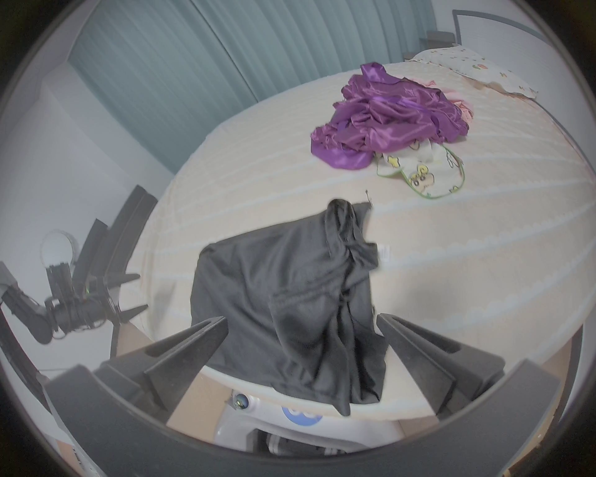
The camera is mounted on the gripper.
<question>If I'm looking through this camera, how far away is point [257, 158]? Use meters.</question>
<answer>around 0.419 meters</answer>
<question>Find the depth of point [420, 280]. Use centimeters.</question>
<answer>around 14.6 centimeters</answer>
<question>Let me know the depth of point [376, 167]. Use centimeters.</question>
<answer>around 24.1 centimeters</answer>
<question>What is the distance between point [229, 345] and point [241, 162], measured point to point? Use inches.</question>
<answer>around 18.5 inches</answer>
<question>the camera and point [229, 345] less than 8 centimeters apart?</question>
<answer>no</answer>
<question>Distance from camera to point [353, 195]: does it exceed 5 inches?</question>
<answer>yes</answer>
